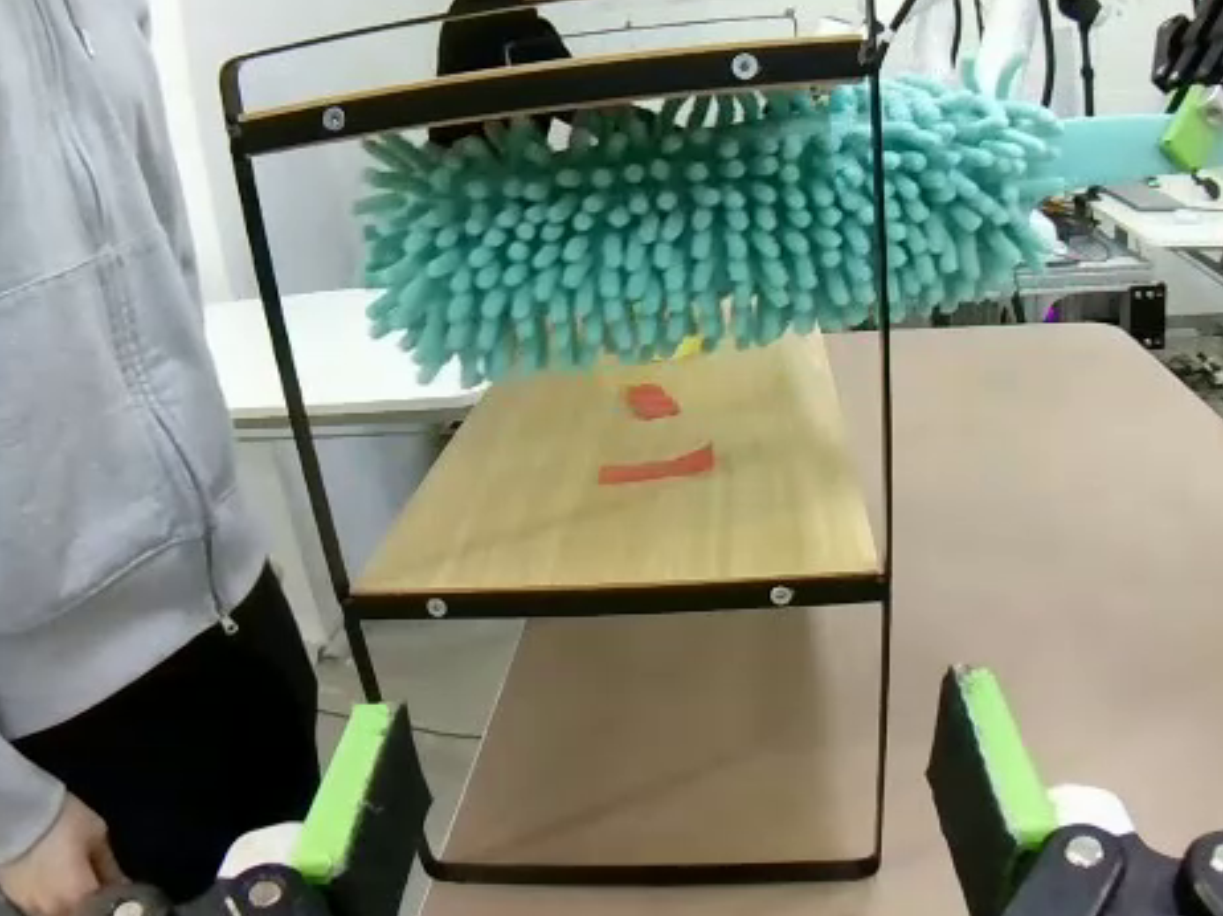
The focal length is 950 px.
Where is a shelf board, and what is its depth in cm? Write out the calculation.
Position in the image: (512, 514)
Edges: (419, 489), (850, 467)
Size in the image = sqrt((850 - 419)^2 + (489 - 467)^2) = 432 px
True size: about 19.5 cm
Distance = focal length * true size / size in the image = 950 * 19.5 / 432 = 42.9 cm
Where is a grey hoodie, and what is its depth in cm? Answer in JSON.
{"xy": [1, 525], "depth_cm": 43.7}
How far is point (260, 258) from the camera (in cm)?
31.4
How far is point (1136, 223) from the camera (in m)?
1.865
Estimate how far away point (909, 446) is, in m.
0.785
